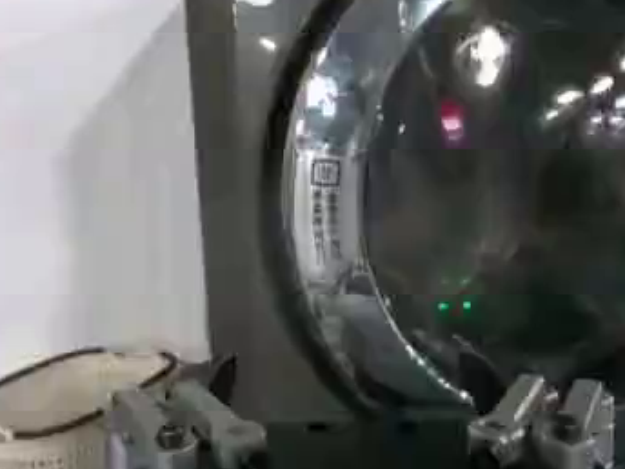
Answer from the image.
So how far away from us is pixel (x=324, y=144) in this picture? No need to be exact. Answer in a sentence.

Pixel (x=324, y=144) sits 21 in from the camera.

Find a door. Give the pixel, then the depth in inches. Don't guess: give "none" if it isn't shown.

(x=562, y=162), 25 in

